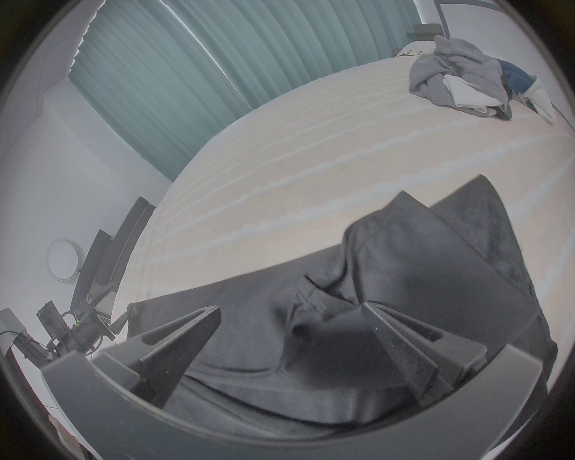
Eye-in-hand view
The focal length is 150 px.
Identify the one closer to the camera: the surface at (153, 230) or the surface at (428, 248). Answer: the surface at (428, 248)
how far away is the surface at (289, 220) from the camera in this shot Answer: 18.5 cm
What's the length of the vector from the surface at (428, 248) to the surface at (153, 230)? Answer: 79.0 cm
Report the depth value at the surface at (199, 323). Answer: 6.8 cm
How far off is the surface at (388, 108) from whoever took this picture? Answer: 21.7 cm
